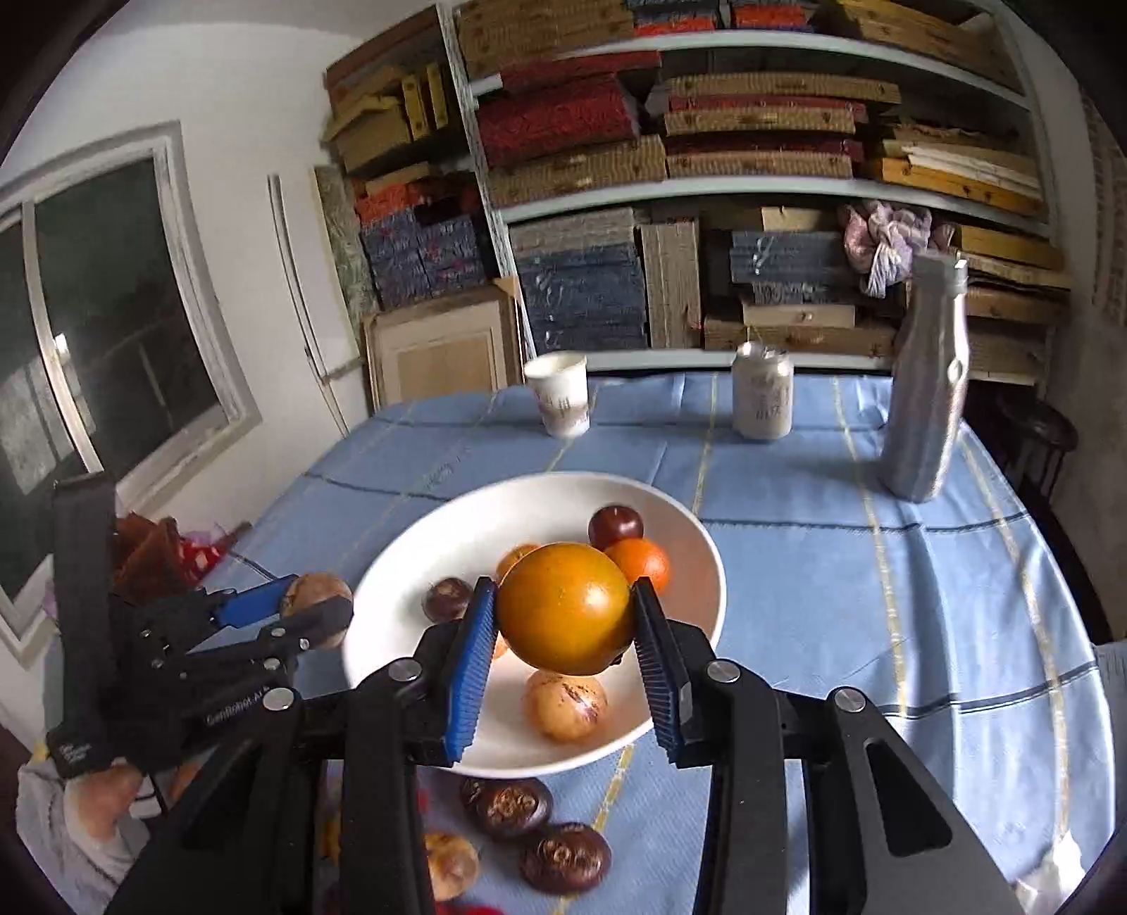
| the tall steel bottle at pixel (929, 436) → the cup at pixel (557, 376) length | 376 millimeters |
| breadth of the cup | 58 millimeters |
| distance camera to the tall steel bottle | 266 millimeters |
| the cup length estimate | 102 millimeters |
